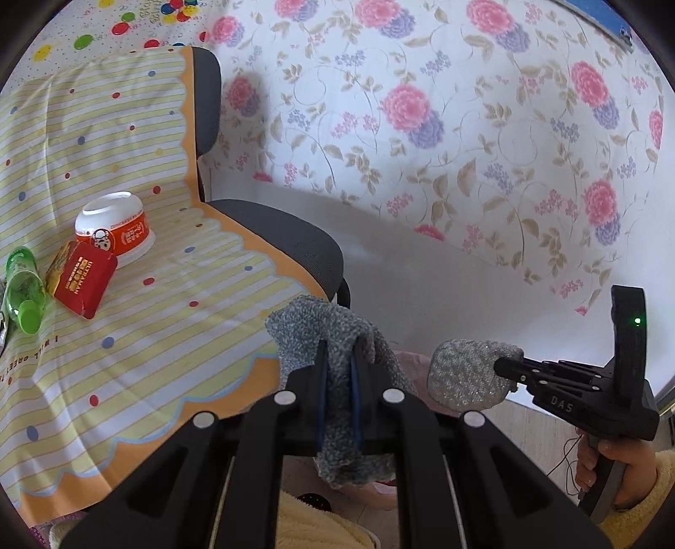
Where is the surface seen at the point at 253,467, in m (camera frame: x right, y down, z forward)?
(-0.019, 0.042, 0.048)

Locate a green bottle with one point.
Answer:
(23, 291)

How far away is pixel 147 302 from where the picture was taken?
0.220m

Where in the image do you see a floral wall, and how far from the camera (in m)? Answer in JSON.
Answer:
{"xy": [422, 105], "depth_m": 0.433}

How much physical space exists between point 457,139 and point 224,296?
1.711 feet

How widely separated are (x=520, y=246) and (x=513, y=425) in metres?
0.599

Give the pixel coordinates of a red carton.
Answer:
[85,280]

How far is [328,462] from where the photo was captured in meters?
0.091

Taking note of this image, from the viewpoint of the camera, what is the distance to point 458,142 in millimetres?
443

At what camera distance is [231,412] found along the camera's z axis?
0.627 feet

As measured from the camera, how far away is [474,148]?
1.420 ft

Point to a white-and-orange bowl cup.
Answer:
(113,228)

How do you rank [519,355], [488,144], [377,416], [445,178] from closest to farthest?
[377,416] → [519,355] → [488,144] → [445,178]

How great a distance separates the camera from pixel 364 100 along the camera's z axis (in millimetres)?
479

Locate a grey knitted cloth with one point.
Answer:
(320, 325)

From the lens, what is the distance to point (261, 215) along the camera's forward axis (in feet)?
1.295

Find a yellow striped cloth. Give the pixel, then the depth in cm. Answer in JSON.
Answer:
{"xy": [147, 317], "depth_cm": 20.5}

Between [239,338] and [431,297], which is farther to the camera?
[431,297]

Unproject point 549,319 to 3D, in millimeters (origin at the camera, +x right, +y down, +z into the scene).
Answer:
(563, 90, 517)

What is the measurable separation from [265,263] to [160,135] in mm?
339

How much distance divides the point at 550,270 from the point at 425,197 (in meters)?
0.358

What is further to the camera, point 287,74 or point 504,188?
point 287,74

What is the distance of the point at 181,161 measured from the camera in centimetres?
38.4
